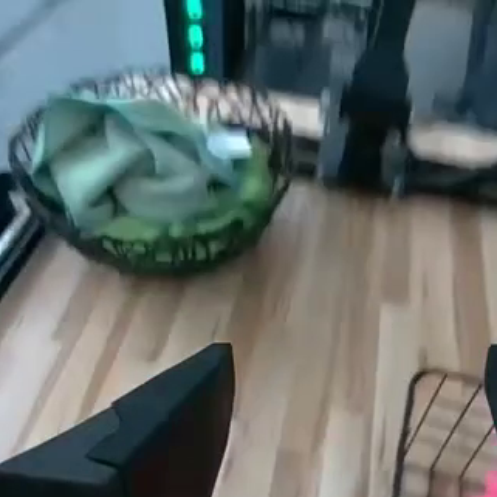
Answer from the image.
Operator: The white tag located at x=229, y=146 — depth in cm? Tell me briefly.
Robot: 53 centimetres.
Operator: Looking at this picture, how long is the cloth located at x=126, y=161 in cm? Tell me briefly.
Robot: It comes to about 19 centimetres.
Operator: 30 centimetres: is the cloth located at x=126, y=161 wider than that?
Robot: No.
Operator: Compute the depth of the cloth located at x=126, y=161 in camera coordinates. [cm] Tell me briefly.
Robot: 52 centimetres or so.
